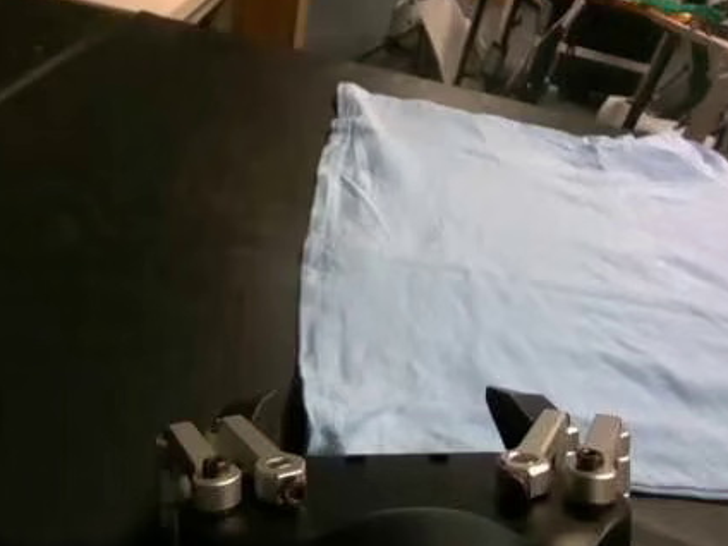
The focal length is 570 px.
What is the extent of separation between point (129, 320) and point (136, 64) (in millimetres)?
328

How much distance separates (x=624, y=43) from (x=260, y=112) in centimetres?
391.9

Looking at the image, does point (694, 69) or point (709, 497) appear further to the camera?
point (694, 69)

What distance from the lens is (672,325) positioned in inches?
13.84

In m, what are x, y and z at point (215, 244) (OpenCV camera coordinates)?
(-0.084, -0.016, 0.319)

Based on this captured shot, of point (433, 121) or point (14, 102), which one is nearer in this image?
point (14, 102)

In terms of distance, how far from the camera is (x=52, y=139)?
1.202 ft

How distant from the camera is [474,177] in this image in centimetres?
45.8

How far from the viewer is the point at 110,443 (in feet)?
0.689

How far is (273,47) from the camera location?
613 mm

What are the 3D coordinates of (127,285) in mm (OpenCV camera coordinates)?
(-116, 6, 277)

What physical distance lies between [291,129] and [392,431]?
294 millimetres

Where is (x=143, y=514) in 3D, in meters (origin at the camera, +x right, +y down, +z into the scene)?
(-0.076, 0.082, 0.193)

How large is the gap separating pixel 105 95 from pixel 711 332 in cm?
46.5

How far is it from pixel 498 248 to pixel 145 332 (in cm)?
23.1

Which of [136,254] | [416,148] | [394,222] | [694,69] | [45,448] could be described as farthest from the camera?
[694,69]

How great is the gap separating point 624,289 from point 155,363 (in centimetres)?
29.8

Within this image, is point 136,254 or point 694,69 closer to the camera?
point 136,254

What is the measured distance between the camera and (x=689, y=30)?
1.558m

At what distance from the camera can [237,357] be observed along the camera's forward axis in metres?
0.257

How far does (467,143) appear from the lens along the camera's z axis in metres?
0.508

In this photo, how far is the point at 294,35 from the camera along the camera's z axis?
102.3 cm

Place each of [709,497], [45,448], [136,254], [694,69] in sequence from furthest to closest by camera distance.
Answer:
1. [694,69]
2. [136,254]
3. [709,497]
4. [45,448]
